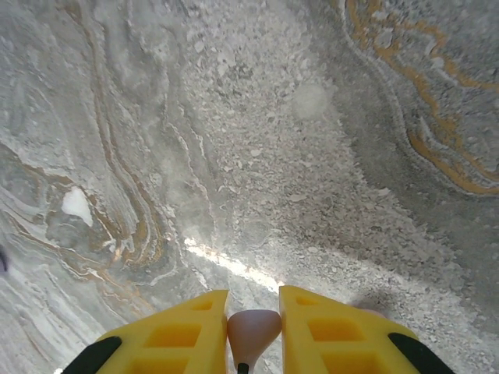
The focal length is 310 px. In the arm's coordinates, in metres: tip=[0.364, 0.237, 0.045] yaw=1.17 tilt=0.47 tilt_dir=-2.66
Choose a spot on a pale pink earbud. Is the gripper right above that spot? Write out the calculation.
Pale pink earbud: pixel (253, 327)
Spot straight below the gripper: (253, 302)
Gap right in the picture ≈ 0.001 m
Gap up in the picture ≈ -0.005 m
Picture right, in the arm's axes = (cos(yaw), sin(yaw)) = (cos(1.17), sin(1.17)) = (0.390, 0.921)
Picture up, in the arm's axes = (-sin(yaw), cos(yaw)) = (-0.921, 0.390)
Move = gap right × picture right + gap up × picture up = 0.001 × (0.390, 0.921) + (-0.005) × (-0.921, 0.390) = (0.005, -0.001) m
Target = tip + move = (0.364, 0.237) + (0.005, -0.001) = (0.369, 0.236) m
Length of the move = √(0.005² + (-0.001)²) = 0.005 m
Lined up (within 0.02 m)? 0.005 < 0.02, so yes
